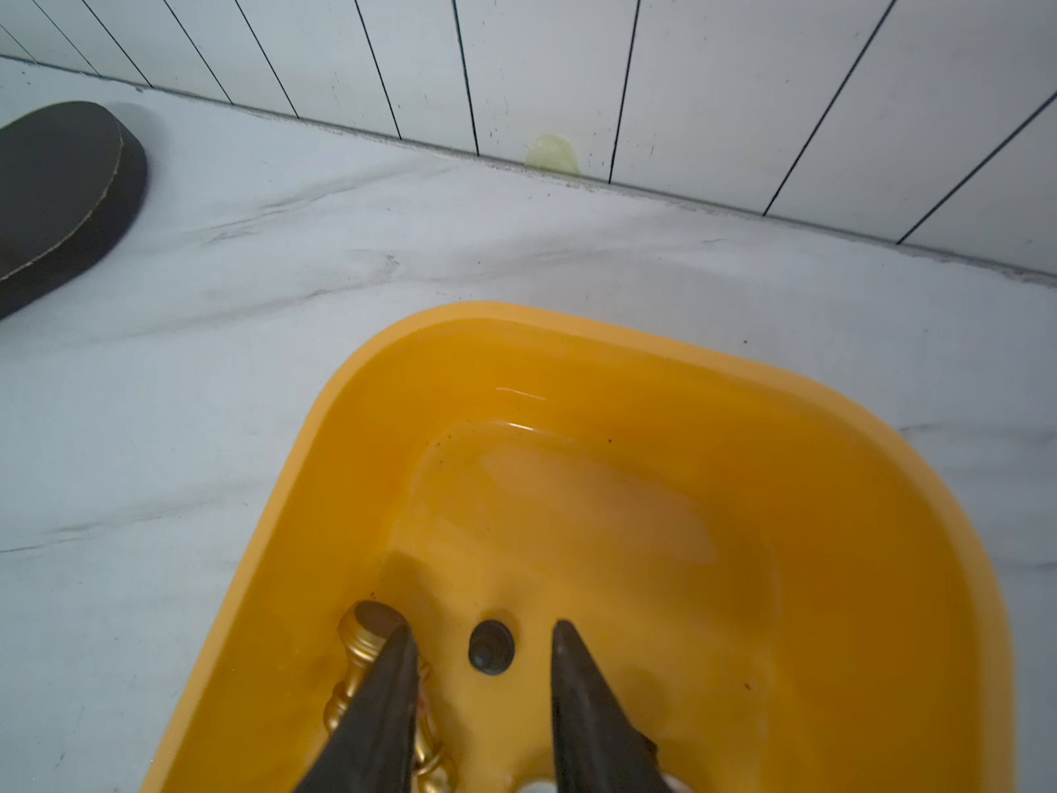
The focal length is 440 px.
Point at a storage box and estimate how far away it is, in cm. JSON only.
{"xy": [617, 364], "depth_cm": 12.9}
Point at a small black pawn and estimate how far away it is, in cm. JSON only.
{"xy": [490, 646], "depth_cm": 15.0}
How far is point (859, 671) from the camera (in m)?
0.113
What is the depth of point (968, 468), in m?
0.156
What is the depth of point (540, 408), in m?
0.169
